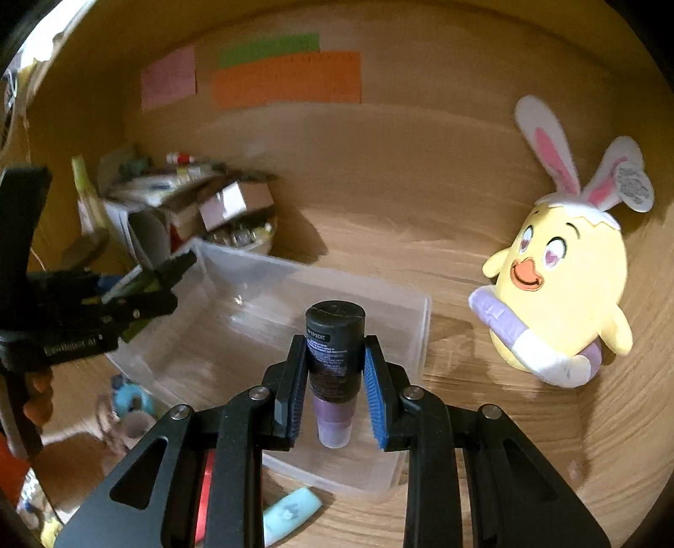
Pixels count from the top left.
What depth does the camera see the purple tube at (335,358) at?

about 10.4 cm

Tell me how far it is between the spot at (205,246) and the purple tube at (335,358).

about 22.3 cm

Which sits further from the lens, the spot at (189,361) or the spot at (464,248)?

the spot at (464,248)

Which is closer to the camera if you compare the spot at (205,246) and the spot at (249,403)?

the spot at (249,403)

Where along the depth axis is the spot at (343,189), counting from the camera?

about 31.2 cm

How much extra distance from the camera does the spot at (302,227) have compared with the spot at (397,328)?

about 12.4 cm

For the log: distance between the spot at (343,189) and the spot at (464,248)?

about 17.3 cm

